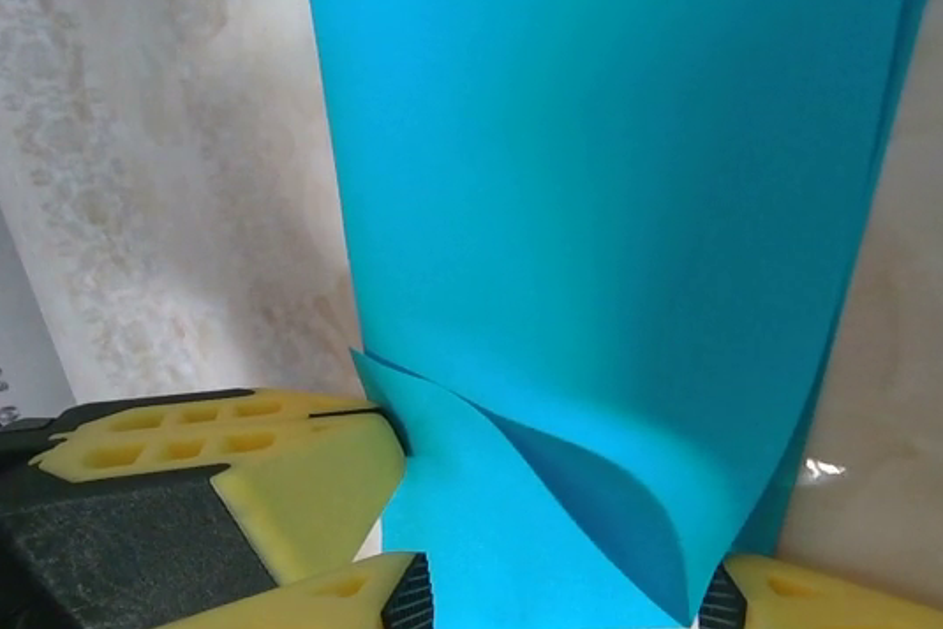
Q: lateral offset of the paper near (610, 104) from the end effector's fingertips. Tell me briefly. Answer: Just about 0.6 cm right.
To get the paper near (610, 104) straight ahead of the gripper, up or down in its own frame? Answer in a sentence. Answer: The gripper should go up.
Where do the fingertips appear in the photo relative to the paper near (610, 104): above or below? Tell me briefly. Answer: The fingertips appear below the paper near (610, 104) in the photo.
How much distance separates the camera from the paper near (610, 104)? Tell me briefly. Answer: Estimated at 8.7 cm.
